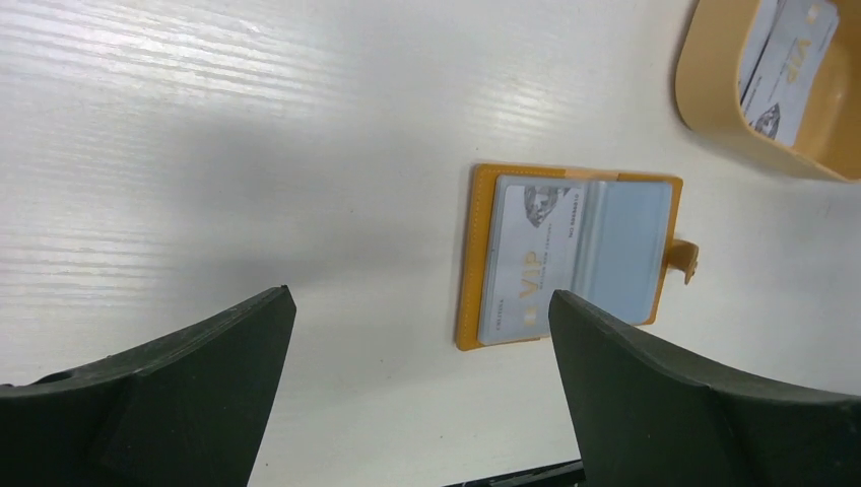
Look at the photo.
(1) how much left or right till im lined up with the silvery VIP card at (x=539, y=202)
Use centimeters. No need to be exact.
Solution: Right by 6 centimeters.
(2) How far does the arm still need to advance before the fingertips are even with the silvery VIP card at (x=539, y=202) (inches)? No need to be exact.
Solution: 4 inches.
